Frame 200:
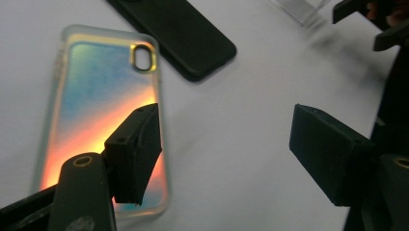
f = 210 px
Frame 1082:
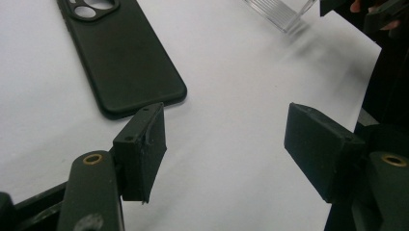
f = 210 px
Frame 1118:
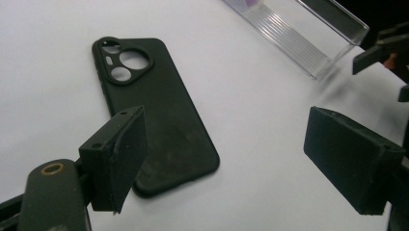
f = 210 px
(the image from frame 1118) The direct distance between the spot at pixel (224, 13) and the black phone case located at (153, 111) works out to 0.235 metres.
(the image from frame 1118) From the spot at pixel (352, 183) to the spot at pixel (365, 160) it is 0.011 metres.
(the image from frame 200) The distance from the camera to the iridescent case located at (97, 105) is 0.152 metres.
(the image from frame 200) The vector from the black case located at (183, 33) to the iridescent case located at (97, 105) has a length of 0.110 metres.
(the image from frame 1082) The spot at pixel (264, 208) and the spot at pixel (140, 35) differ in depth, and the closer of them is the spot at pixel (264, 208).
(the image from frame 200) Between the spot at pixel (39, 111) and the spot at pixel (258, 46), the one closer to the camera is the spot at pixel (39, 111).
